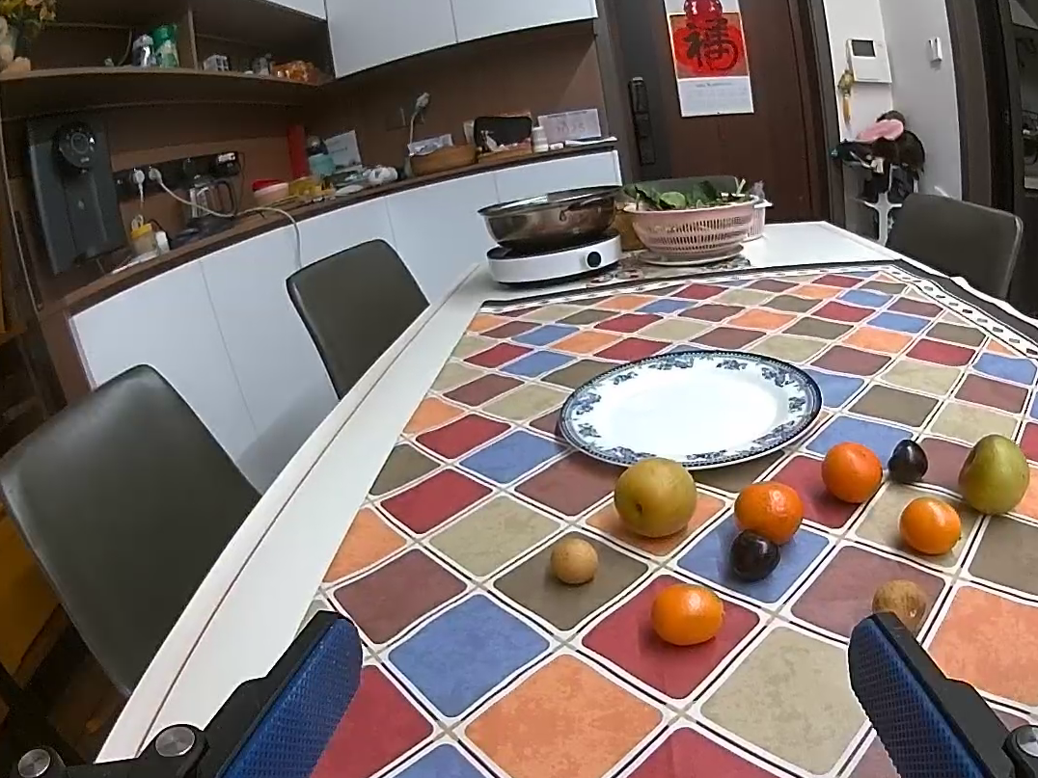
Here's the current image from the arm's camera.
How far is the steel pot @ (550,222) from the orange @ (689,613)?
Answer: 84.0cm.
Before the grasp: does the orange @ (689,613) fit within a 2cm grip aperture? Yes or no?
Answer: No.
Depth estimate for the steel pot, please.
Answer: 95.8cm.
